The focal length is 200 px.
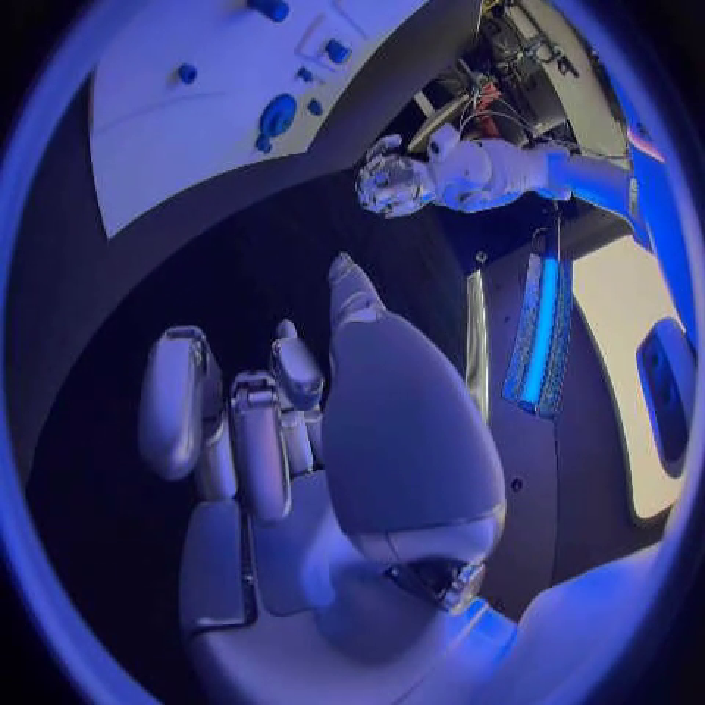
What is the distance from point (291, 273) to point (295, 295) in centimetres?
7.9

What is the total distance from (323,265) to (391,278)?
461 millimetres

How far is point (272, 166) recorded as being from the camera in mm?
296

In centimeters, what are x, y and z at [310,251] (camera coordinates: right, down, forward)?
(-16.1, -35.4, 81.9)

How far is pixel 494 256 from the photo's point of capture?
2203 millimetres

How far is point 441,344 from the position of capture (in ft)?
4.355

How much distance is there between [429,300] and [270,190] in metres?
1.269

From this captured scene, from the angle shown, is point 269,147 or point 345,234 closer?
point 269,147

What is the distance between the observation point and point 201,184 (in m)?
0.190

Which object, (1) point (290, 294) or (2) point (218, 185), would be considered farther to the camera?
(1) point (290, 294)

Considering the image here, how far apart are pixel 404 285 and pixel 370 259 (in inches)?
11.18

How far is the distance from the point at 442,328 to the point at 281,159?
4.602 feet

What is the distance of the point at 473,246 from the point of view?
2249 mm

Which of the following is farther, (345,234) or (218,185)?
(345,234)

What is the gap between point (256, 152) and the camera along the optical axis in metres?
0.228

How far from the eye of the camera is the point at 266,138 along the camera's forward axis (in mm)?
210

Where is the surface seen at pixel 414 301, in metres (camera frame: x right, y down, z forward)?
(0.436, -0.266, 1.231)

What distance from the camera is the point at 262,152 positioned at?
238 millimetres

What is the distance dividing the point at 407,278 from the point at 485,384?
3.580 ft

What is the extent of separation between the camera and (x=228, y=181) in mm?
231

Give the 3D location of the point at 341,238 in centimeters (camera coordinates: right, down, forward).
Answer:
(-3.1, -46.7, 95.1)
